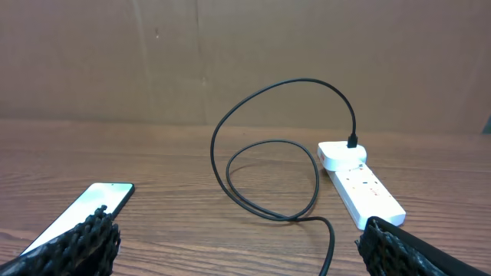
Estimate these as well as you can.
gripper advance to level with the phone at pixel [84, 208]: 20.9 cm
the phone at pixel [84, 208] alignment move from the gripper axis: 23.2 cm to the left, then 17.3 cm down
